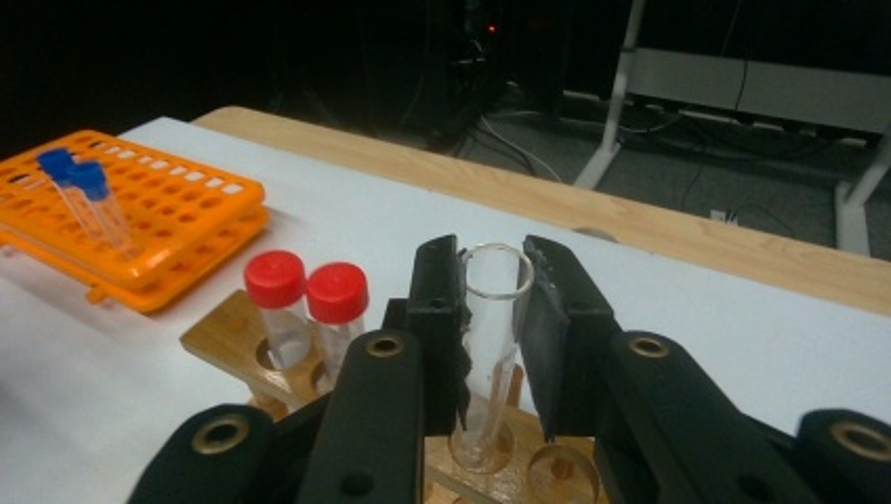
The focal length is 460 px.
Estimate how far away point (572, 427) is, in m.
0.081
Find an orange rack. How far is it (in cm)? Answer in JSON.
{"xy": [196, 215], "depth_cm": 33.7}
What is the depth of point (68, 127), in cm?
109.4
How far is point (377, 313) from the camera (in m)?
0.319
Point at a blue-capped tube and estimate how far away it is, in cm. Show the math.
Position in the image: (87, 175)
Edge pixels: (81, 164), (127, 256)
Apparent size = √((127 − 81)² + (256 − 164)²) = 103 px
Physical size ≈ 6.3 cm
Depth = focal length × physical size ÷ apparent size = 460 × 6.3 ÷ 103 = 28.1 cm
